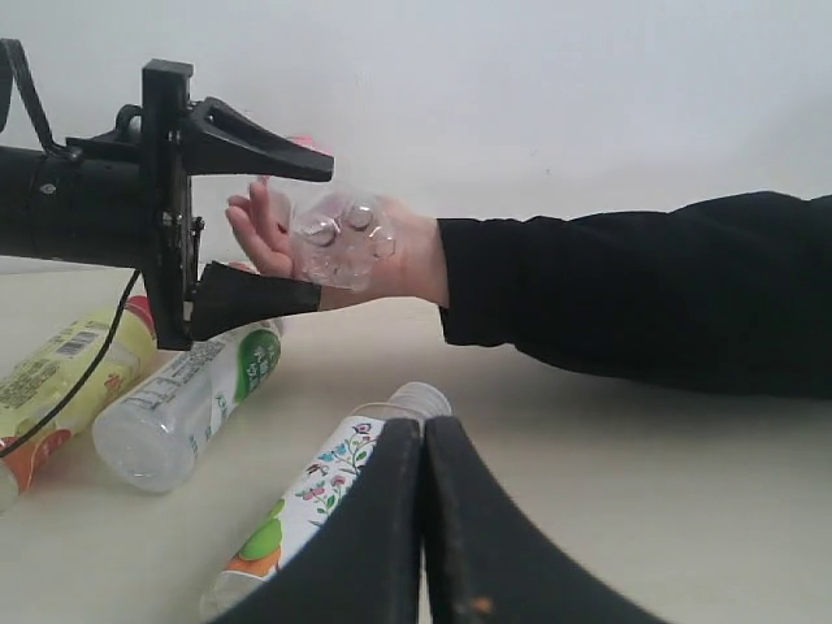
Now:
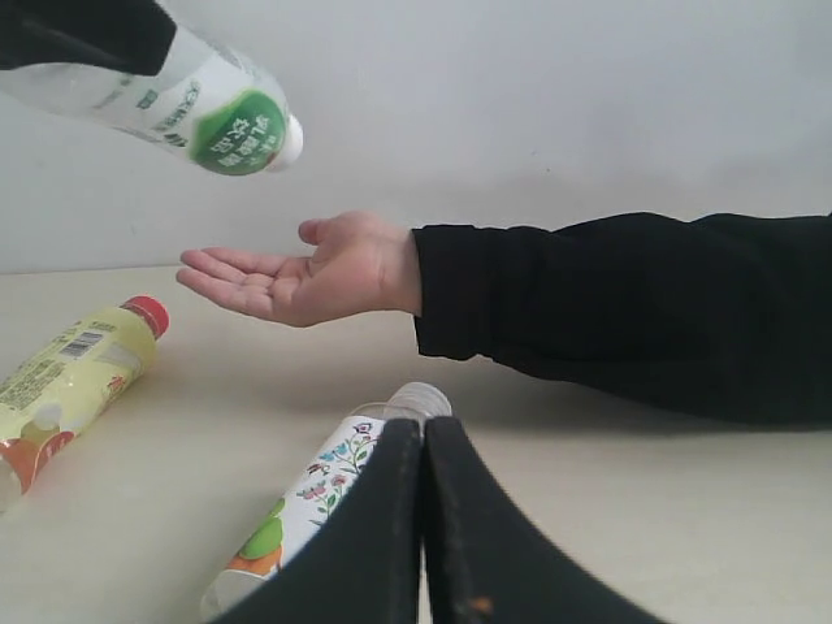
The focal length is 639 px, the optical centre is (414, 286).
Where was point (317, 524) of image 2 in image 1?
[316, 525]
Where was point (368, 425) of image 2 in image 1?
[367, 426]
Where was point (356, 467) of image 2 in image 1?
[355, 467]
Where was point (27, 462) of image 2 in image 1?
[24, 460]
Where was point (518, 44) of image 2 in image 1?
[518, 41]
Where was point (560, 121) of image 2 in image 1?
[561, 118]
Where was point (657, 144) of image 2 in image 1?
[658, 142]
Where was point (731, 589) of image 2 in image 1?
[734, 590]
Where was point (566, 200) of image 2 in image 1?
[566, 198]
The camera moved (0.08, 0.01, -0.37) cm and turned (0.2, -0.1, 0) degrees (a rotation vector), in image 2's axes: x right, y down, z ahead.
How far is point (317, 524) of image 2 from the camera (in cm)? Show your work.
In image 1: (316, 525)
Lens distortion: small
Corrected for the turn = (316, 525) rotated by (-0.2, 0.1, 0) degrees = (317, 527)
Parallax in y = 527 - 524 = 3 px, too small to triangulate
Depth by eye ~ 29.6 cm
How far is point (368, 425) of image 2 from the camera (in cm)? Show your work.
In image 1: (367, 426)
Lens distortion: small
Corrected for the turn = (367, 426) rotated by (-0.2, 0.1, 0) degrees = (368, 428)
Parallax in y = 428 - 425 = 3 px, too small to triangulate
Depth by eye ~ 36.2 cm
